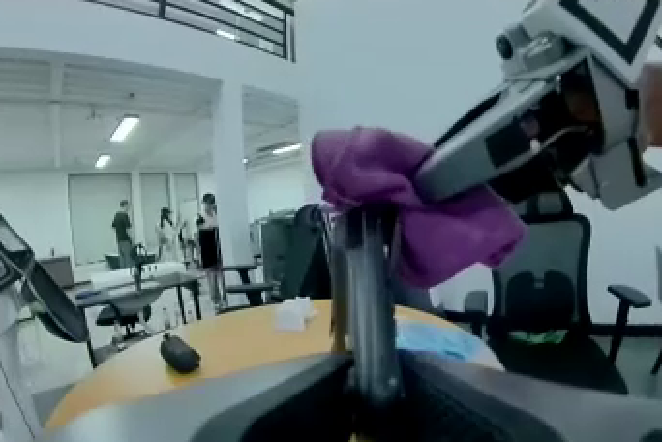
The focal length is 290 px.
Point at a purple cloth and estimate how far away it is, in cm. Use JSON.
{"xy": [361, 163], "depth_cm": 17.0}
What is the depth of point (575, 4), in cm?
10.4
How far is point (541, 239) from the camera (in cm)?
122.8
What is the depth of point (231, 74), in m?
2.497
